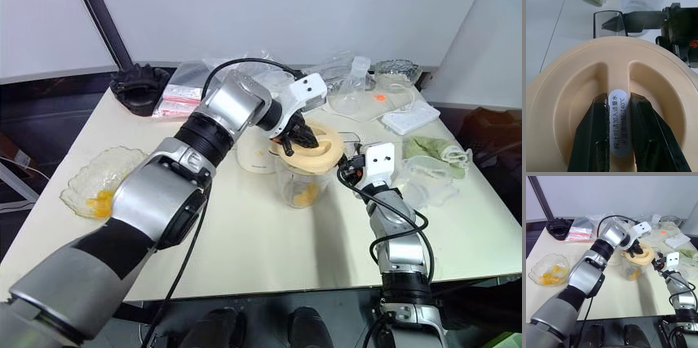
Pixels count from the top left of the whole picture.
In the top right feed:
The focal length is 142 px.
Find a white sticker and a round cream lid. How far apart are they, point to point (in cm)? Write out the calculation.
White sticker: at (618, 124), depth ≈ 8.4 cm
Round cream lid: at (562, 117), depth ≈ 9.8 cm
Offset in the image plane ≈ 3.8 cm
Depth offset = 9.8 − 8.4 = 1.4 cm
Distance = √(offset in the image plane² + depth offset²) = √(3.8² + 1.4²) = 4.0 cm
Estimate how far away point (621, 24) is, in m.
0.158
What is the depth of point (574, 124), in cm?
10.3
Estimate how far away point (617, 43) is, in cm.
11.9
